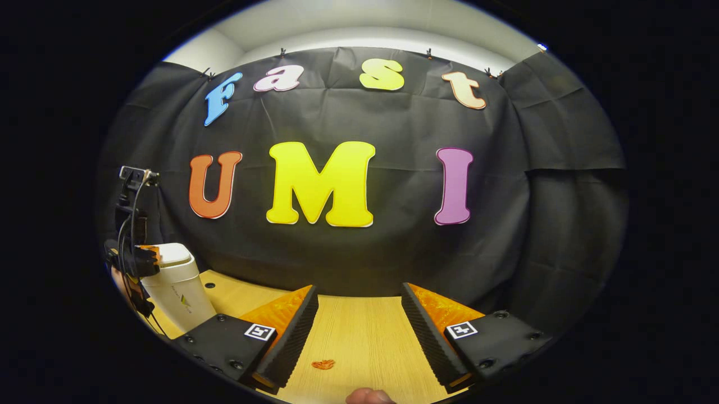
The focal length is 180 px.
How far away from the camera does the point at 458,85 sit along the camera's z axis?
1.945 ft

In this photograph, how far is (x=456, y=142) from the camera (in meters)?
0.572

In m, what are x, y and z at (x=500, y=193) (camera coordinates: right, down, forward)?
(0.575, -0.061, 0.571)

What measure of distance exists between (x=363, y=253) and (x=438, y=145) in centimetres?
50.4

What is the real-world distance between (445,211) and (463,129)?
397 millimetres

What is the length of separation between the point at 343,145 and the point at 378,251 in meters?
0.407

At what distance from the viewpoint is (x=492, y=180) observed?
569 millimetres

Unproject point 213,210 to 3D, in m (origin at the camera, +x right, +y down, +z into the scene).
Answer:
(-0.573, 0.014, 0.538)

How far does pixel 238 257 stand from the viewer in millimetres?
563

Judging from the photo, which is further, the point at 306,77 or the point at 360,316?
the point at 306,77

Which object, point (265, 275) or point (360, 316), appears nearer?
point (360, 316)

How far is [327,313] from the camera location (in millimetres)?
513

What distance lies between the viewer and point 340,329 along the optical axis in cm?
43.4

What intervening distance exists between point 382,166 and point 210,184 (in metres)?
0.677

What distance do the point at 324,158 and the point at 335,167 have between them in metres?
0.055

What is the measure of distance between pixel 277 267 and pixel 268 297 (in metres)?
0.153

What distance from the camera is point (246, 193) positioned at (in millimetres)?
550

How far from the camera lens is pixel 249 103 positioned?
53.2 cm

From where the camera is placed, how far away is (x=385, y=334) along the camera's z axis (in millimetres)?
412

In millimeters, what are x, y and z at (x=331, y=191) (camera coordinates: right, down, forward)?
(-86, -56, 552)
